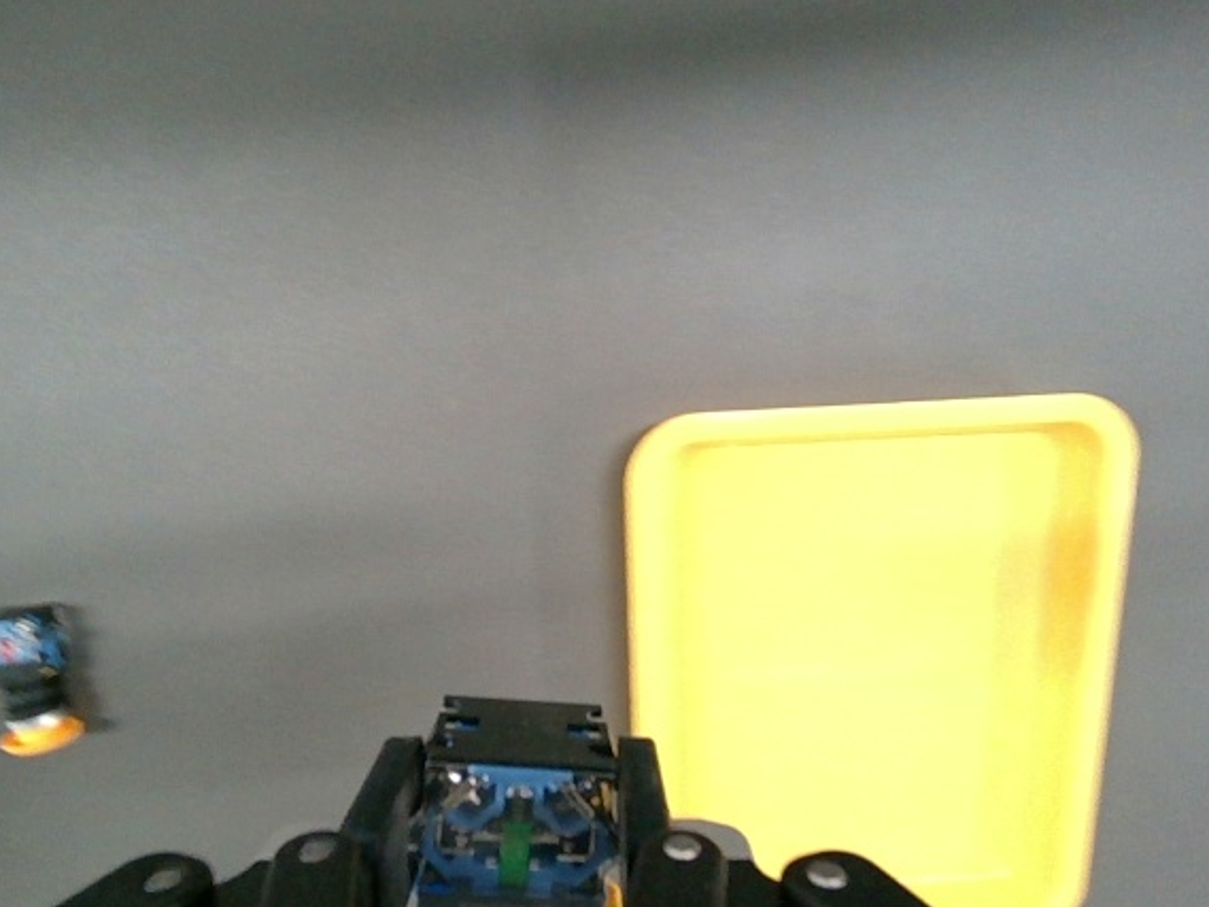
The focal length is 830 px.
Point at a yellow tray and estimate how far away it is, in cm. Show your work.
Pixel: (878, 587)
Edges: (632, 668), (1112, 668)
Size in the image = 1112 - 632 = 480 px
Actual size ~ 26.9 cm
Distance from the camera = focal length * actual size / size in the image = 830 * 26.9 / 480 = 46.5 cm
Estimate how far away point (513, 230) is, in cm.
42.4
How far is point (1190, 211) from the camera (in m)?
0.425
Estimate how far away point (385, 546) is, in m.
0.464
